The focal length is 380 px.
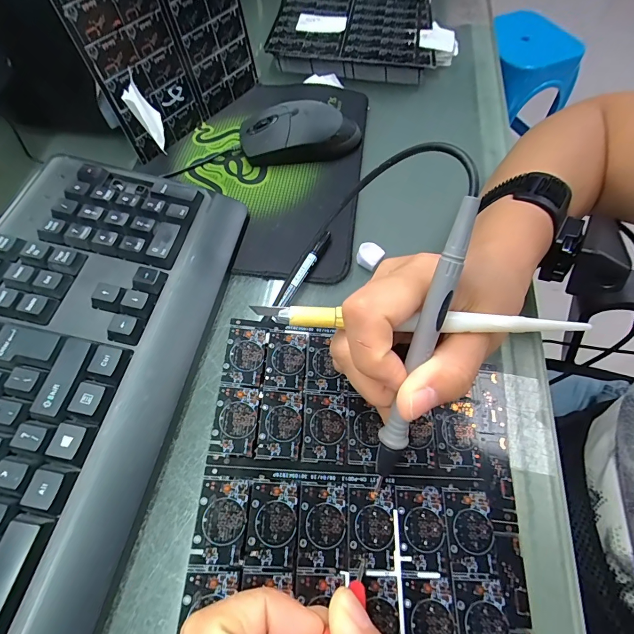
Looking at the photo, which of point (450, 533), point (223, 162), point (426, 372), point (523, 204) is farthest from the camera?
point (223, 162)

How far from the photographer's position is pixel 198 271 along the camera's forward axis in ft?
0.92

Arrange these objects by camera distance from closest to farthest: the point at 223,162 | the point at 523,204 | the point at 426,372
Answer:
1. the point at 426,372
2. the point at 523,204
3. the point at 223,162

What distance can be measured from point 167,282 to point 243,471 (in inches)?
5.83

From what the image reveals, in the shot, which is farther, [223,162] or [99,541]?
[223,162]

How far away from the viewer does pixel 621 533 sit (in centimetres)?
28.6

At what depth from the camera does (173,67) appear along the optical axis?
0.34m

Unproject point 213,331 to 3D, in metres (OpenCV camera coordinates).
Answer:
(-0.076, 0.010, 0.275)

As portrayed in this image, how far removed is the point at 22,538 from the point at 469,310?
0.799 feet

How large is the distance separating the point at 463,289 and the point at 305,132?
247 mm

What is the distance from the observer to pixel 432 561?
178mm

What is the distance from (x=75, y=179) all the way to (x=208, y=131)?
0.476ft

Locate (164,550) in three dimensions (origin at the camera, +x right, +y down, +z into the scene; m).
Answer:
(-0.085, 0.131, 0.210)

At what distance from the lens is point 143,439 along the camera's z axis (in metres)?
0.22

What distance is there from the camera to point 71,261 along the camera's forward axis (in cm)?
25.7

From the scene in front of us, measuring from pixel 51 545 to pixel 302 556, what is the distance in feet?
0.42

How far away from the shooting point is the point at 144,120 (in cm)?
29.9

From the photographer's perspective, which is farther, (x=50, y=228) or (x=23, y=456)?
(x=50, y=228)

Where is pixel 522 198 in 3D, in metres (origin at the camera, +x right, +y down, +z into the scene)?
(0.135, -0.078, 0.247)

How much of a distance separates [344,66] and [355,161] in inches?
5.70

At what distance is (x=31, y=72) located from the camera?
12.51 inches

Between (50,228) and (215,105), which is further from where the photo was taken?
(215,105)

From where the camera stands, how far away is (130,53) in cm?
30.3
